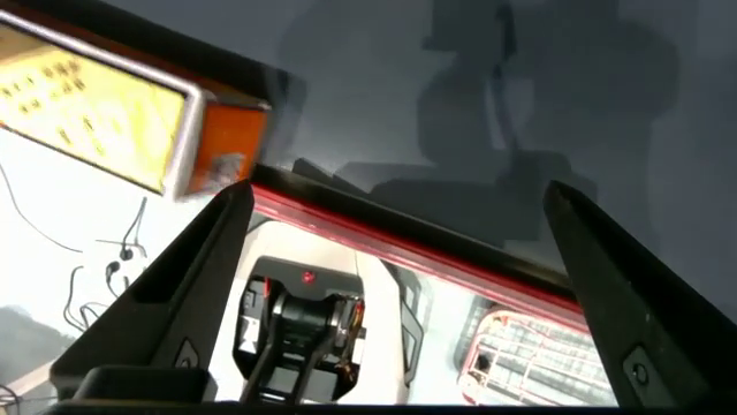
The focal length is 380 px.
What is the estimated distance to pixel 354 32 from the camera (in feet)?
0.464

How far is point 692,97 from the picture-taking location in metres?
0.131

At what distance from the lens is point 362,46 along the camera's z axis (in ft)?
0.465

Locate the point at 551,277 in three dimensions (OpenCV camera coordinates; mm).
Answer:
(72, 26, 147)

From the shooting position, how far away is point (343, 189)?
153 mm

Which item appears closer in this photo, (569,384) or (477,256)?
(477,256)

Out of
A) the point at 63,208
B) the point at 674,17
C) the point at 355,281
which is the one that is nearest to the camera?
the point at 674,17

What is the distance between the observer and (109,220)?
46.24 inches

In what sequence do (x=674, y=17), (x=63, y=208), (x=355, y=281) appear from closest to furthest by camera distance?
(x=674, y=17), (x=355, y=281), (x=63, y=208)

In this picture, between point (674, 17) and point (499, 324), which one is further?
point (499, 324)

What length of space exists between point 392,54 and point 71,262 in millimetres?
1476

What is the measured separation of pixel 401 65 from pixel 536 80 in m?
0.049

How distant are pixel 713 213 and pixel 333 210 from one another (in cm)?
14.6

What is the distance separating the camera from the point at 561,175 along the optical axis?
142 millimetres

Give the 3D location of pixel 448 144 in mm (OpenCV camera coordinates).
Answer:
(31, -25, 143)

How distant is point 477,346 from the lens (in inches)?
39.58

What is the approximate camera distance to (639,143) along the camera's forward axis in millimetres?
138

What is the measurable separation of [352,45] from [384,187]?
5.5 centimetres

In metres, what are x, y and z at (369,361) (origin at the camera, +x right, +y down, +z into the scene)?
(0.008, 0.366, 0.919)

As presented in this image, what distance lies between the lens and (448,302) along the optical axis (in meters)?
1.106

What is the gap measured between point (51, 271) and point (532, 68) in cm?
159.2

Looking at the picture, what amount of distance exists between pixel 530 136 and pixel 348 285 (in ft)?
2.623

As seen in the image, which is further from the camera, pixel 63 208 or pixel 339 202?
pixel 63 208
